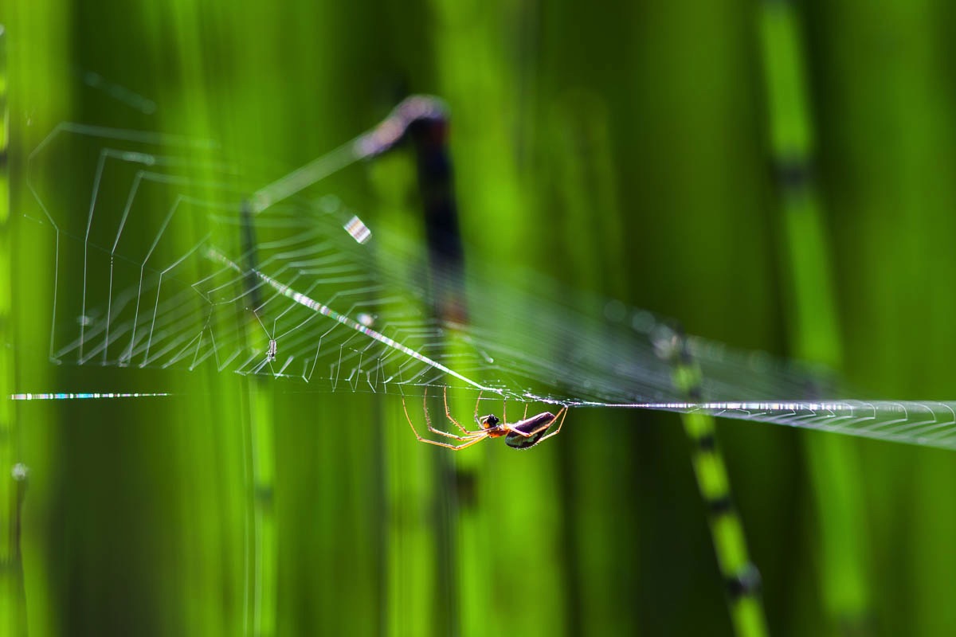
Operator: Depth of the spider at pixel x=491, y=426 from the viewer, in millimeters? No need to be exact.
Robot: 108
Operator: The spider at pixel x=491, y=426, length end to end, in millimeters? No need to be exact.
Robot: 18
